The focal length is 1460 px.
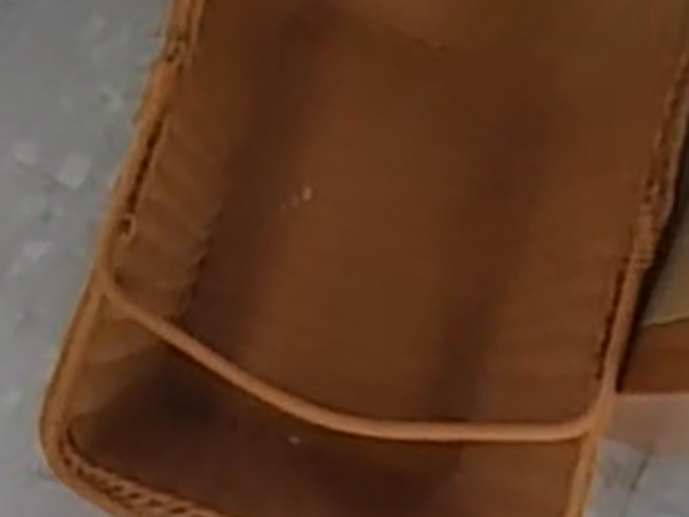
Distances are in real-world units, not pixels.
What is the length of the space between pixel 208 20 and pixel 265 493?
0.32m

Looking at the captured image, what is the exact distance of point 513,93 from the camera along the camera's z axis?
3.819 feet

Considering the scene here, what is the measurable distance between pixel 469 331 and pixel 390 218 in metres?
0.11

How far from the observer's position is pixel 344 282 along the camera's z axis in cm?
113.7

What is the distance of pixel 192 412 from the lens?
1.09 meters

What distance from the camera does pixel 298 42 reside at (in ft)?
3.85

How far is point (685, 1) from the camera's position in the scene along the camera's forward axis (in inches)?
37.68

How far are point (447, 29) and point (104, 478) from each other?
1.565 feet

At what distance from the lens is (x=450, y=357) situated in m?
1.12

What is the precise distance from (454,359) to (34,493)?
337 millimetres

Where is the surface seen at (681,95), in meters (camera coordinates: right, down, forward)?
(0.223, -0.108, 0.957)

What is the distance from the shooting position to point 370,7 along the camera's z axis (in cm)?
115.9

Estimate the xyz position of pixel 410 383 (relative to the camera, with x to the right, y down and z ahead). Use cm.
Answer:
(5.0, 9.5, 111.2)

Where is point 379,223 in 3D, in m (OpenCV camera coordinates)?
(0.028, -0.028, 1.152)

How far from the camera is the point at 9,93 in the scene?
116.1cm

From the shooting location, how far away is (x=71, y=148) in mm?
1164

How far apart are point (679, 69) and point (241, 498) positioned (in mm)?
406
